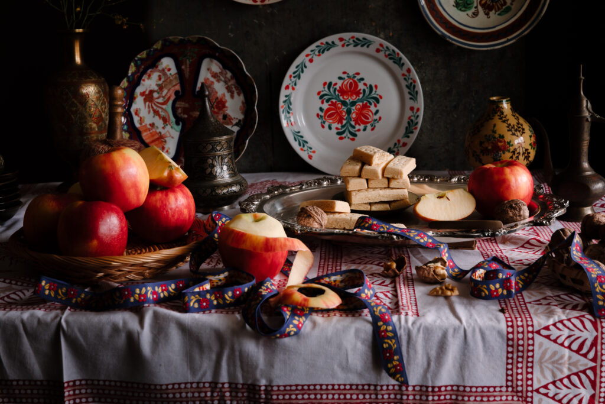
Input: camera to the brass engraved vase at 77,102 distance pls
Report lengths in centimeters.
Output: I'd say 127.8 centimetres.
Input: How far away from the viewer does the wicker basket at 110,265 sit? Report lengths in centimeters.
Output: The wicker basket at 110,265 sits about 86.4 centimetres away.
Input: Next: the red apple at 262,247 or the white plate with floral pattern at 350,100, which is closer to the camera?
Output: The nearer one is the red apple.
Input: closest to cam between the floral decorative ribbon at 241,294 and point 44,174?
Output: Should be the floral decorative ribbon at 241,294.
Input: How far do you reckon the floral decorative ribbon at 241,294 is from the white plate with floral pattern at 350,100? Report lengths in centimeters.
Output: Approximately 65.1 centimetres.
Input: From this vantage point, how far off is point 45,332? Report lengths in centimeters.
Output: Point 45,332 sits about 82.9 centimetres away.
Input: Quick one: depth of point 122,184? Report lengths in centimeters.
Output: Looks like 90.5 centimetres.
Input: What's the depth to point 470,333? Report lengths in centimeters.
Output: 80.5 centimetres.
